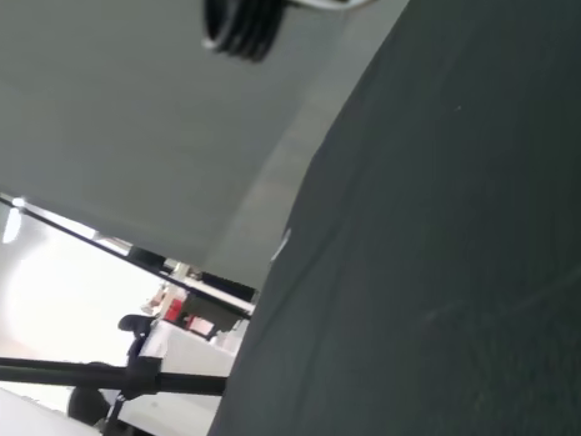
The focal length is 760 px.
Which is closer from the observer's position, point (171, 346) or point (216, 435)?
point (216, 435)

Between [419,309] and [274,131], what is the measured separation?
146.1 cm

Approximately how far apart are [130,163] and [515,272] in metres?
1.692

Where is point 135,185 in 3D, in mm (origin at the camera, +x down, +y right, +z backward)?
(-82, -392, -1922)

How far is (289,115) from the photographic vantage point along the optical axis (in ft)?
5.596

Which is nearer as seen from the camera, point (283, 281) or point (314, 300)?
point (314, 300)

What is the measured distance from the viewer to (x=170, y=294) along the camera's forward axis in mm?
6024

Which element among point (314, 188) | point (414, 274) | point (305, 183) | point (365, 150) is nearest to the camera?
point (414, 274)

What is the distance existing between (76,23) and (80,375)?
945 mm

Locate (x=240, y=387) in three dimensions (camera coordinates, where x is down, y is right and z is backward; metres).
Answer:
(0.136, -0.040, -0.603)

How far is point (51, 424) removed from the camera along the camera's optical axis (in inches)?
103.60

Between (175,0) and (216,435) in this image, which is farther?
(175,0)

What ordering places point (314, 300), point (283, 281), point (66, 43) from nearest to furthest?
point (314, 300)
point (283, 281)
point (66, 43)

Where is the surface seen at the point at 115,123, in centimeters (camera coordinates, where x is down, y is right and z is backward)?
(-21.8, -40.1, -174.5)

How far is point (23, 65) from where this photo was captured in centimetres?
162.7

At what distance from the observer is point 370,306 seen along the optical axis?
0.364 m

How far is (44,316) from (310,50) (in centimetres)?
538.9

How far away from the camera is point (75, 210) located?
2034 millimetres

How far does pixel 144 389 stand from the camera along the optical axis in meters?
0.720

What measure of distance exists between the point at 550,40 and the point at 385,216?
0.143 m

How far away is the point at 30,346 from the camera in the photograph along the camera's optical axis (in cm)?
632.6

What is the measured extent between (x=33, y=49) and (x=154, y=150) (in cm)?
36.2

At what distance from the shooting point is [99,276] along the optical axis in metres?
6.557
